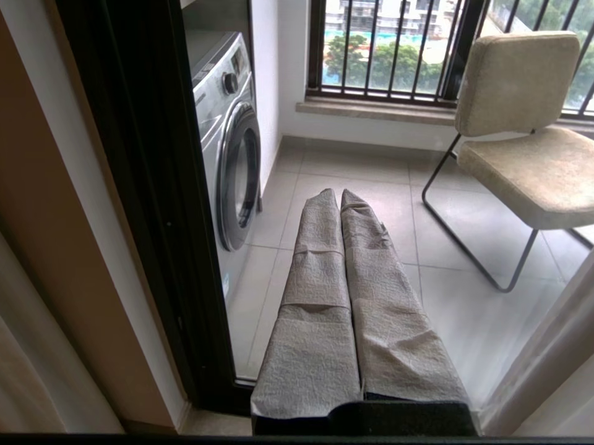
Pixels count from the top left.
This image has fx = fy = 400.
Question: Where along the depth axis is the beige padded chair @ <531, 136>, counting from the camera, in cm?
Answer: 161.5

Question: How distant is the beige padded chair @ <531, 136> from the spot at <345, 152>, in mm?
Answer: 867

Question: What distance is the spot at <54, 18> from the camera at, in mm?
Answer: 470

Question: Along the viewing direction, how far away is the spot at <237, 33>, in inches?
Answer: 47.5

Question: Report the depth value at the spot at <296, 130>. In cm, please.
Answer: 211.6

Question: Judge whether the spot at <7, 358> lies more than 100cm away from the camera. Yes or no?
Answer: No.

